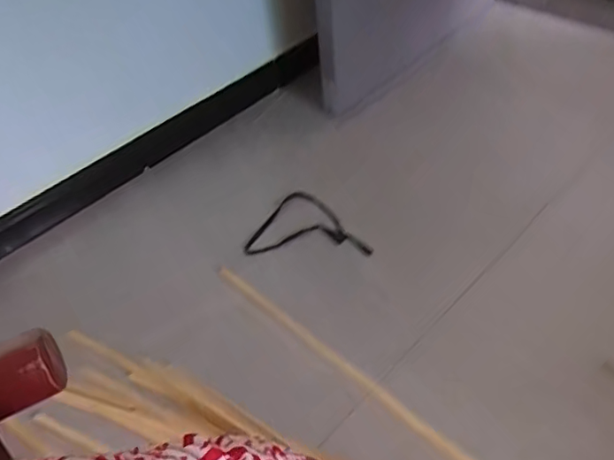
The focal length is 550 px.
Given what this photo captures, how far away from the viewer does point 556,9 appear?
1964 mm

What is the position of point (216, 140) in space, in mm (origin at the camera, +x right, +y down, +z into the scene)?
(-245, -242, 1490)

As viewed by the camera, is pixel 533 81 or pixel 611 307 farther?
pixel 533 81

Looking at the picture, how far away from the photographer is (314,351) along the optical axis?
0.949 m

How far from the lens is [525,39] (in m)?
1.776

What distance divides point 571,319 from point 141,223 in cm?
98.8

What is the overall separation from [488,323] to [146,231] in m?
0.837

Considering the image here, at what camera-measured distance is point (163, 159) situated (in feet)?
4.902

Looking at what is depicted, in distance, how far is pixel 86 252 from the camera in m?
1.364

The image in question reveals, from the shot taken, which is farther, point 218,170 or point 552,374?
point 218,170

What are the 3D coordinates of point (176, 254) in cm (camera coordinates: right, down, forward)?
(-33.8, 6.3, 143.1)

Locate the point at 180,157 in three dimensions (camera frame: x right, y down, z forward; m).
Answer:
(-0.341, -0.194, 1.483)

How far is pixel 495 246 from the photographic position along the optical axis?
1123 mm

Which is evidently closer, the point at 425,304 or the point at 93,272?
the point at 425,304

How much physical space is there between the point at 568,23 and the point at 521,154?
68.9 centimetres

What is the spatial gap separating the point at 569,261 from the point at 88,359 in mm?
946

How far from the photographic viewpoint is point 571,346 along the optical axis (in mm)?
1050

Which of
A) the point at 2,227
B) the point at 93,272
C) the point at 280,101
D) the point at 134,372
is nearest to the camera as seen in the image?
the point at 134,372

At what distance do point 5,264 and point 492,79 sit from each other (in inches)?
58.63

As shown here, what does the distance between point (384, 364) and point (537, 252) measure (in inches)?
15.32

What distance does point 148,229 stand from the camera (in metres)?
1.379

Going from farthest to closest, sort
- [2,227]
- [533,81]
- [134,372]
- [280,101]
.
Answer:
1. [533,81]
2. [280,101]
3. [2,227]
4. [134,372]

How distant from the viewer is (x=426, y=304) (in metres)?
1.067
